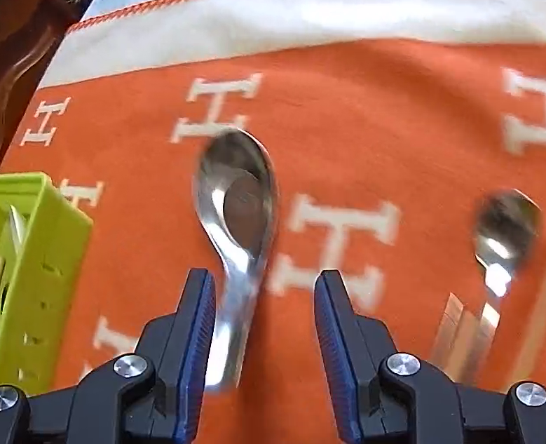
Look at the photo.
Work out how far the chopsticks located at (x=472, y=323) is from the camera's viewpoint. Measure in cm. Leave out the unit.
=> 14.1
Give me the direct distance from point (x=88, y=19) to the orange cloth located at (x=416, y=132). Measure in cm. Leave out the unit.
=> 33.1
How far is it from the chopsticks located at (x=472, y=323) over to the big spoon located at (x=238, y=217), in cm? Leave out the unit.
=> 10.9
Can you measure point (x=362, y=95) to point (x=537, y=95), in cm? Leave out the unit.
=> 8.3
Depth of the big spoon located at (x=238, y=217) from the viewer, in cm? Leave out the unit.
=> 19.4
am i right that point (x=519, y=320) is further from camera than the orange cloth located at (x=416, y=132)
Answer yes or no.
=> no
